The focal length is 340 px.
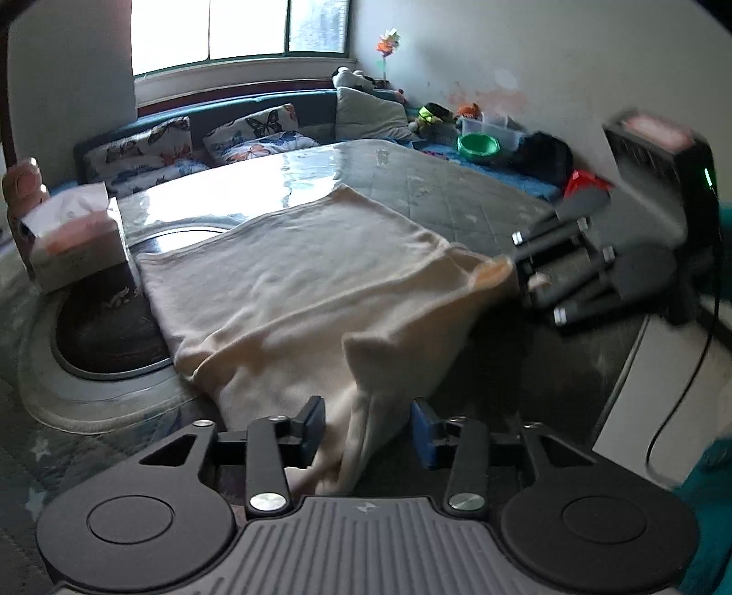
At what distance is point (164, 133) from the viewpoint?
1.316 meters

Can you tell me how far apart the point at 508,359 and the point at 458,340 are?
5.7 cm

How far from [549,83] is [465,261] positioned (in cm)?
221.5

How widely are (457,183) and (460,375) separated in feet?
1.403

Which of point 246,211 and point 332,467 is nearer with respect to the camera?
point 332,467

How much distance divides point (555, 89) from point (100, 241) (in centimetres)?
239.7

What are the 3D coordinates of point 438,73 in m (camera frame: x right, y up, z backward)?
(0.555, 1.919, -2.100)

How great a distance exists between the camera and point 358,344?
0.549 feet

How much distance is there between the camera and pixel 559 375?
0.222 metres

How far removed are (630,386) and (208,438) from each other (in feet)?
0.965

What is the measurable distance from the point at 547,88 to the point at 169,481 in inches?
97.52

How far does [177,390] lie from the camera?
198mm

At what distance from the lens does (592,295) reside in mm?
164

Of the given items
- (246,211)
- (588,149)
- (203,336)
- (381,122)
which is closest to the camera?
(203,336)

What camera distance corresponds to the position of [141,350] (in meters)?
0.222

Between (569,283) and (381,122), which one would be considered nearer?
(569,283)

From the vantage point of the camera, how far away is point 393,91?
7.444 feet

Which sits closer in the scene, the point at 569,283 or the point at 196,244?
the point at 569,283

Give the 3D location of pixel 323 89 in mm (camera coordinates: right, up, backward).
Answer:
(-304, 1616, -1977)

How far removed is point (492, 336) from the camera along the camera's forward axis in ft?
0.816

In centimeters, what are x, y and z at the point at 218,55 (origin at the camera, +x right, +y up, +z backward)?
(-115.8, 207.9, -186.9)

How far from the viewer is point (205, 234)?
14.08 inches

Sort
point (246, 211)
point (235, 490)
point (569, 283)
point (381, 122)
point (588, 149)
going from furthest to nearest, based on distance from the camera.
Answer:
point (381, 122)
point (588, 149)
point (246, 211)
point (569, 283)
point (235, 490)
